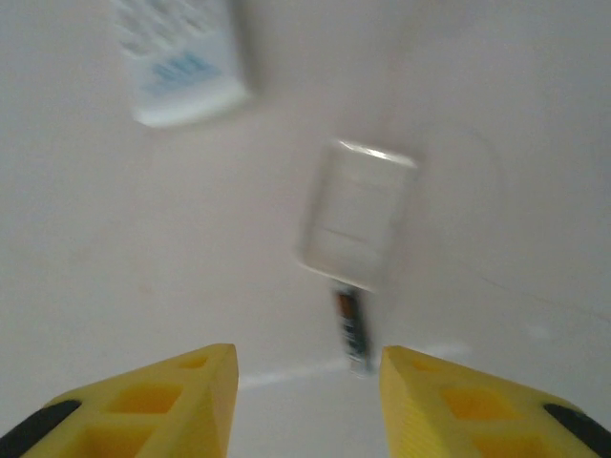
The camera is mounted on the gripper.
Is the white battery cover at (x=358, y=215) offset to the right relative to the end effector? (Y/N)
Y.
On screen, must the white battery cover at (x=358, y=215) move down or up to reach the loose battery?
Down.
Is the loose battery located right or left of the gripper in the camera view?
Right.
